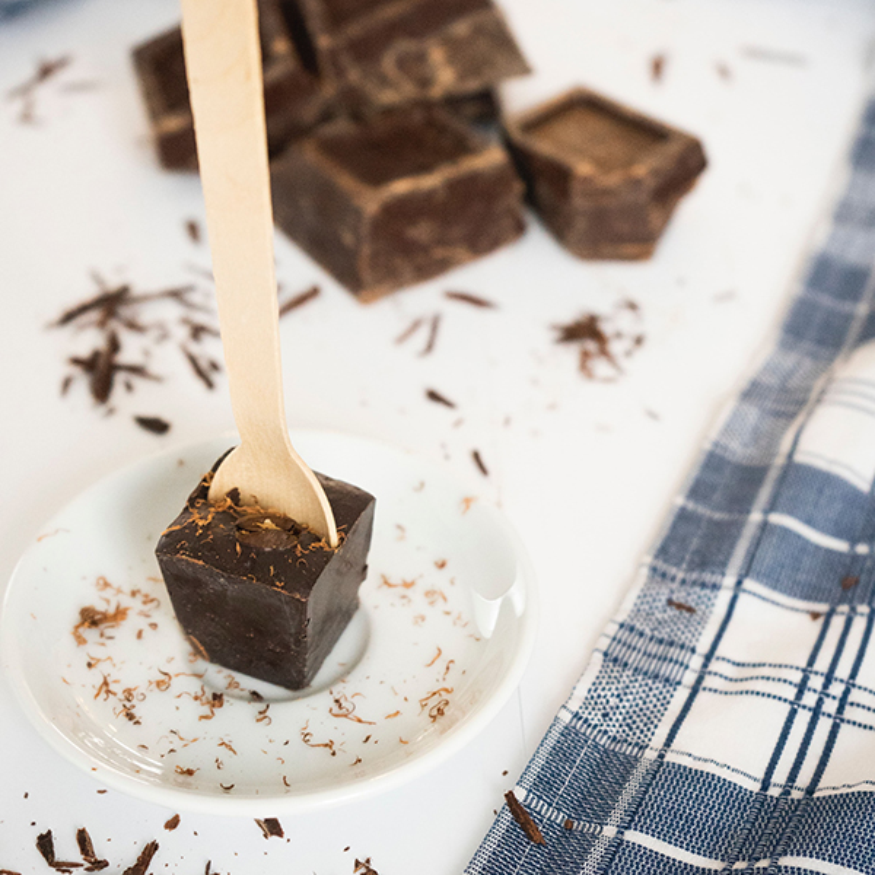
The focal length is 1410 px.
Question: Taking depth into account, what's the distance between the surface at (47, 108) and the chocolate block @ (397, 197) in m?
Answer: 0.135 m.

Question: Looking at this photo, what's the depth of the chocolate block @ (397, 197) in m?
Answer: 0.362 m.

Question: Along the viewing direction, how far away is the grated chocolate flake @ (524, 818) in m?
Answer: 0.275 m.

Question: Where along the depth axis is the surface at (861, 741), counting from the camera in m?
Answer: 0.283 m.

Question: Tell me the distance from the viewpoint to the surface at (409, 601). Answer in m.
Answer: 0.297 m.

